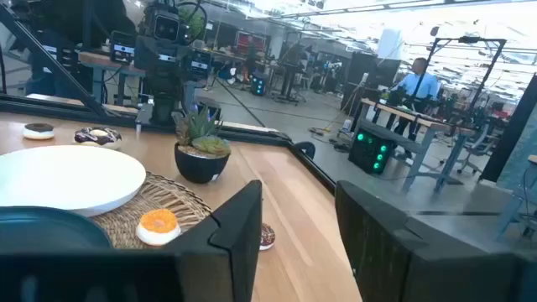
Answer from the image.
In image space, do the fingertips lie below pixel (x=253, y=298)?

No.

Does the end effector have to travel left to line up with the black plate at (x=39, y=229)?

Yes

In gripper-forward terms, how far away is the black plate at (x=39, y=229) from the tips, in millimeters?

Still 129 millimeters.

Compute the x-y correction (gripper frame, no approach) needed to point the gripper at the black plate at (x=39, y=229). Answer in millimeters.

Go 241 millimeters left and 114 millimeters down.

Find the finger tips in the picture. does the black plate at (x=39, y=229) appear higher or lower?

The black plate at (x=39, y=229) is lower in the picture.

